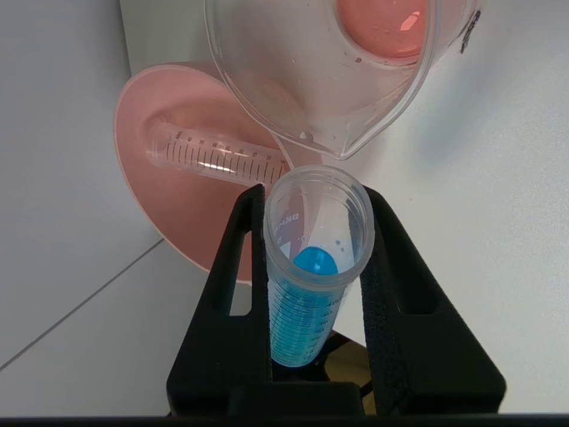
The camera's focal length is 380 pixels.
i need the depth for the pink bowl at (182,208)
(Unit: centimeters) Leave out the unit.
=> 30.2
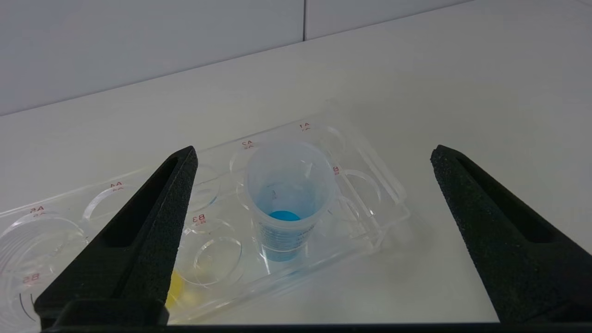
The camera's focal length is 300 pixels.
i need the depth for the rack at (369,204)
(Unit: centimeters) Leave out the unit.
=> 23.6
